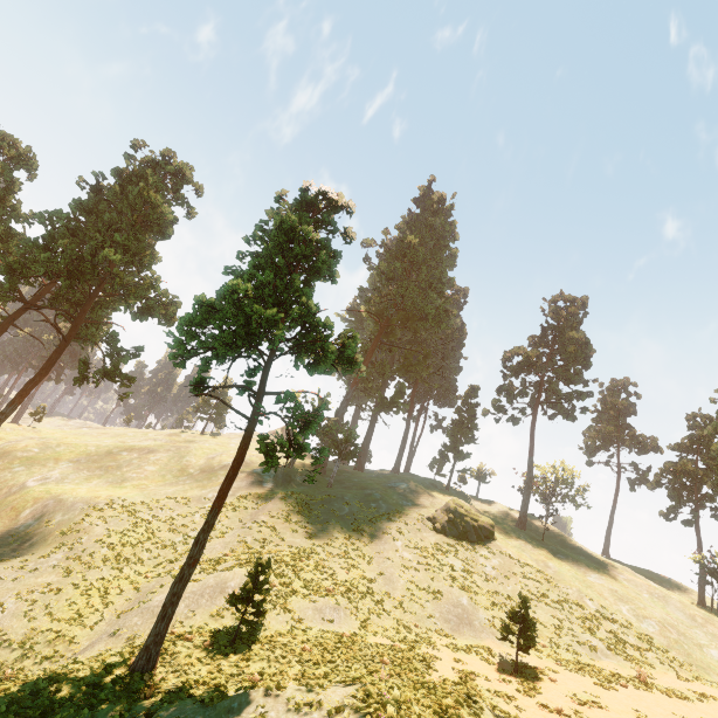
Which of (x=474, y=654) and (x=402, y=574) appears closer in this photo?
(x=474, y=654)

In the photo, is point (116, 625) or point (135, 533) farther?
point (135, 533)

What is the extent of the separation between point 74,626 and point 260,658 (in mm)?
11451

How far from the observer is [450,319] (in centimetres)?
5368

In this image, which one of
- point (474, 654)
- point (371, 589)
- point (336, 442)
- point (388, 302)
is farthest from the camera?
point (388, 302)

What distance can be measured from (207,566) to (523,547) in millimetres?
28951

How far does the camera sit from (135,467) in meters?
40.9

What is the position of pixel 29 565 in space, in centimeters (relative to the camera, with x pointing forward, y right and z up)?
(2366, -2067, -1297)

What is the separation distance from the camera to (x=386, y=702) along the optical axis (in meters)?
10.4

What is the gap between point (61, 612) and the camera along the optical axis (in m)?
20.3

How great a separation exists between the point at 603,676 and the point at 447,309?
1667 inches

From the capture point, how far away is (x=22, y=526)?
28649 mm

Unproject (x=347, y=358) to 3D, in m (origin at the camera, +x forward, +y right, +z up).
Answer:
(18.21, -0.52, 0.03)

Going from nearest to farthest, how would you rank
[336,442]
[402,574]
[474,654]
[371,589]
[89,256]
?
1. [474,654]
2. [371,589]
3. [402,574]
4. [89,256]
5. [336,442]

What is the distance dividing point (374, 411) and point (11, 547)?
41580 mm

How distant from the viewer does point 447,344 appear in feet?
208

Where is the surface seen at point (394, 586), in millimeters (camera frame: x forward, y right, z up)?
(25437, 2472, -15585)

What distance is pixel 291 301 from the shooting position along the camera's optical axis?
18.0 m

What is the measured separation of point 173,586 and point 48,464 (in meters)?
33.6

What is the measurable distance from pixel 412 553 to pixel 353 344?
68.5 ft

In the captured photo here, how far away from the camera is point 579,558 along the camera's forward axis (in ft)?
128

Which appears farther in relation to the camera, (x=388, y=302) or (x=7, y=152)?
(x=388, y=302)

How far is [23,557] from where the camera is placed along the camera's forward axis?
997 inches
